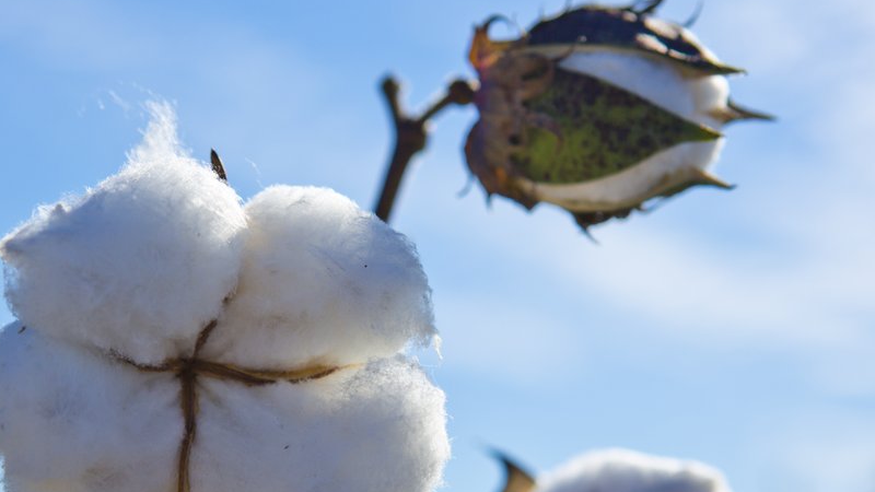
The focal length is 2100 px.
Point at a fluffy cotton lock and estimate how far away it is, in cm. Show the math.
Location: (212, 375)
Edge pixels: (7, 295), (443, 455)
Apparent size = sqrt((443 - 7)^2 + (455 - 295)^2) = 464 px
Real size ≈ 7.8 cm
Distance = focal length * real size / apparent size = 2100 * 7.8 / 464 = 35.3 cm
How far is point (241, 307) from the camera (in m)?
0.35
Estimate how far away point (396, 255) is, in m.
0.36
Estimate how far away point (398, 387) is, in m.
0.36
